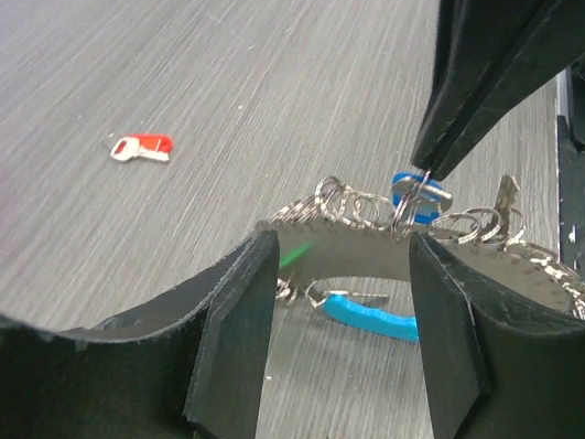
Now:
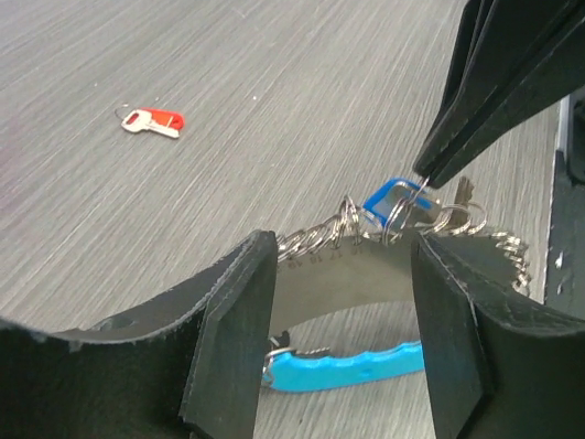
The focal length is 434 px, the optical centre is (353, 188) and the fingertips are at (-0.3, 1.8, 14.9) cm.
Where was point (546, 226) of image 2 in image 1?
[556, 200]
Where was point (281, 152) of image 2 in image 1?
[274, 161]
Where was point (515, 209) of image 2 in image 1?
[520, 185]
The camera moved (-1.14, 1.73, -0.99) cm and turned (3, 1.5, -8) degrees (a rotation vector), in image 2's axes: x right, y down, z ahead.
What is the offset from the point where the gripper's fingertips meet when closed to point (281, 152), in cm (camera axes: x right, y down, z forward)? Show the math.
In image 1: (274, 161)
Lens distortion: small
Without the rotation = (274, 161) rotated by (-3, -1.5, 8) degrees = (265, 172)
Disparity in y = 172 - 152 = 20 px
Pixels from centre = 172 - 188 = -16 px
Depth = (focal length * move down - pixels from centre * move ahead) / disparity = (434 * 1.73 - (-16) * (-0.99)) / 20 = (750.82 - 15.84) / 20 = 734.98 / 20 = 36.7 cm
Right of the camera = (x - centre x) * depth / focal length = (281 - 353) * 36.7 / 434 = -6.1 cm
Down from the camera = (y - centre y) * depth / focal length = (152 - 188) * 36.7 / 434 = -3.0 cm
From the fingertips = (right, down, depth) - fingertips = (-6.1, -3.0, 36.7) - (-0.3, 1.8, 14.9) = (-5.8, -4.8, 21.8) cm
Between the fingers? no
